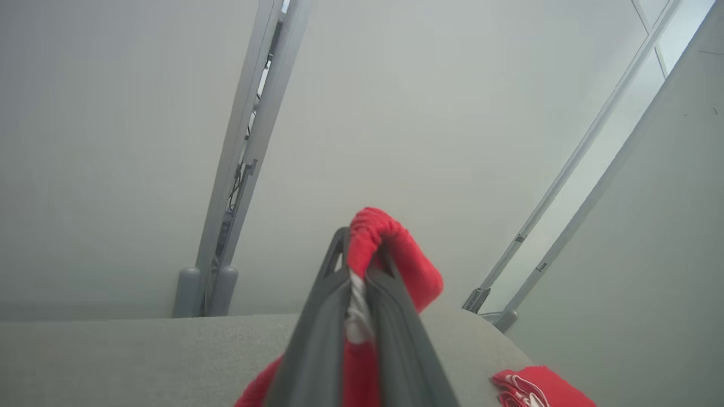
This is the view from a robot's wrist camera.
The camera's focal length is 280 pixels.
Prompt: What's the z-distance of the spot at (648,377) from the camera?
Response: roughly 68.2 centimeters

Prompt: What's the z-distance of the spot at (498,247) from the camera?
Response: roughly 104.7 centimeters

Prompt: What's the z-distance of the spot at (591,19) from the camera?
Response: roughly 73.8 centimeters

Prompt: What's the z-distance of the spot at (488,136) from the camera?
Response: roughly 77.3 centimeters

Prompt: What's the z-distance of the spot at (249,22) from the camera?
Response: roughly 42.8 centimeters

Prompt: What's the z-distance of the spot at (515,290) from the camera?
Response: roughly 104.1 centimeters

